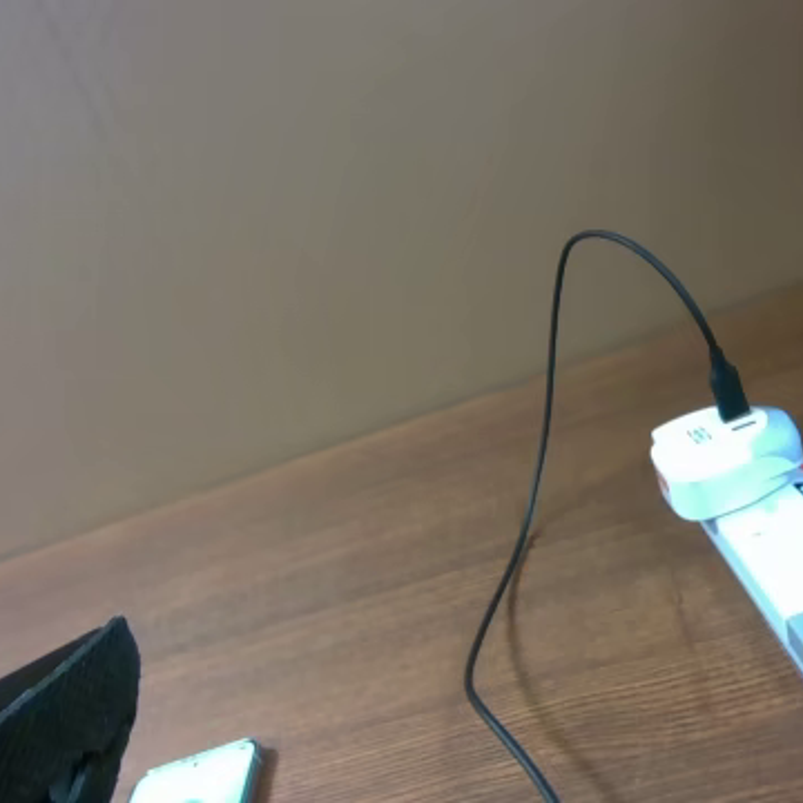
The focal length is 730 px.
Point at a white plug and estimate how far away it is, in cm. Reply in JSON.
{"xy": [723, 460], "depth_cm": 33.9}
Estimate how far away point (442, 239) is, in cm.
58.6
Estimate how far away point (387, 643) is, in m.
0.393
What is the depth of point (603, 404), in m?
0.546
